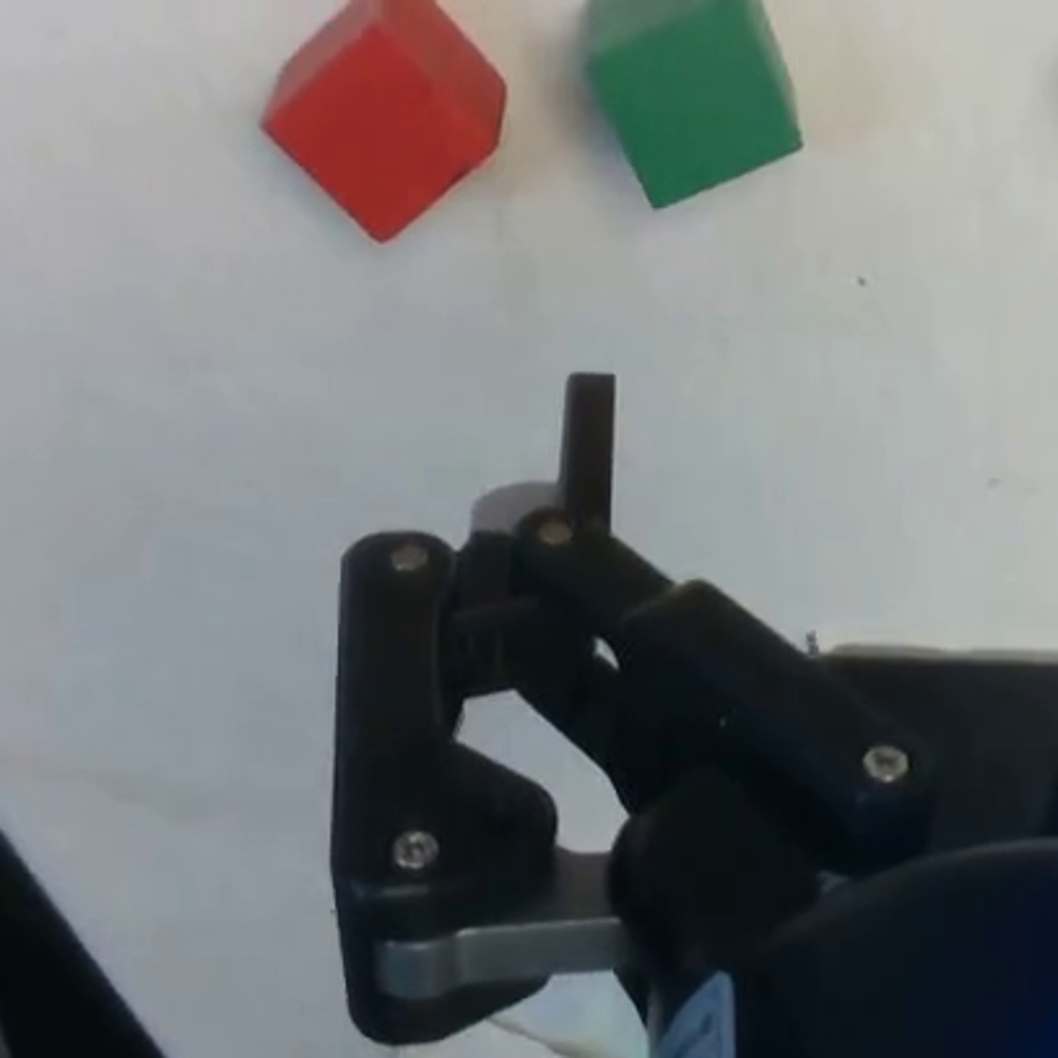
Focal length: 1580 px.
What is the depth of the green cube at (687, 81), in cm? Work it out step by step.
Physical span ≈ 5.4 cm
Endpoints: (602, 114), (779, 47)
Apparent span = √((779 - 602)² + (114 - 47)²) = 189 px
Distance from the camera = focal length × physical span / apparent span = 1580 × 5.4 / 189 = 45.1 cm
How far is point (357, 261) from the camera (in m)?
0.541
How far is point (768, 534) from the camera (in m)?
0.620
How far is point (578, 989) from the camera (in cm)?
79.0
